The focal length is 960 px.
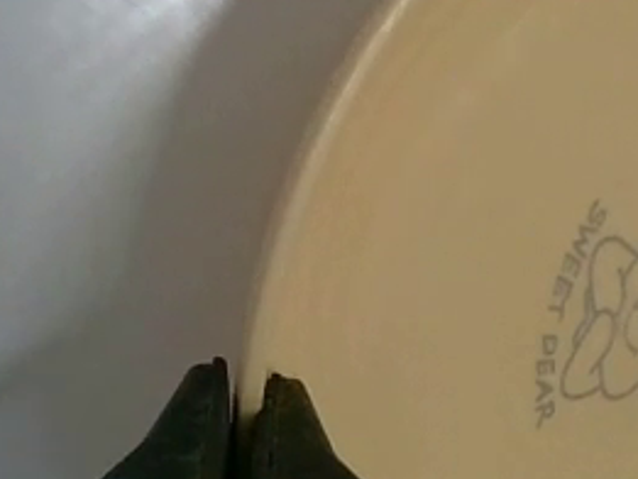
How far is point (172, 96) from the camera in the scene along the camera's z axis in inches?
6.69

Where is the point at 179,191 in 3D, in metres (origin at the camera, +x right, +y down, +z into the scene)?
(-0.025, -0.008, 0.174)

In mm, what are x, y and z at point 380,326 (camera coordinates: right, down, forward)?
(11, 15, 166)

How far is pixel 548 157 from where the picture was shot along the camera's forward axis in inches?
7.00

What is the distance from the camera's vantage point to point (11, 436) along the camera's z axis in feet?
0.567

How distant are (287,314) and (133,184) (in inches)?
1.62

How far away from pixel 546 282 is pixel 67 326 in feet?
0.295

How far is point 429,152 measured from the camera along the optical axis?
0.164 metres

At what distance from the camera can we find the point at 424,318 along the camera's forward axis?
17.1 cm

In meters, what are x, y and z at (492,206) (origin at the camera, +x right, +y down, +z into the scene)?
(0.031, -0.006, 0.174)

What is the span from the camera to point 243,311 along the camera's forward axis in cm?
18.2

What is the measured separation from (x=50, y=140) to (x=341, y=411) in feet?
0.224

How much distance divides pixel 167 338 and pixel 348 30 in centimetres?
6.6

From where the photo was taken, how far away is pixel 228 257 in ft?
0.588

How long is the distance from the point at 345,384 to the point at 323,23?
66 mm

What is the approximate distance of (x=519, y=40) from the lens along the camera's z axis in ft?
0.552

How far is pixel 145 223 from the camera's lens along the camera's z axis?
173 millimetres

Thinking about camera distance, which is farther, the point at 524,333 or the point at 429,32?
the point at 524,333

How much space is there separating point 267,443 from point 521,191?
0.087m
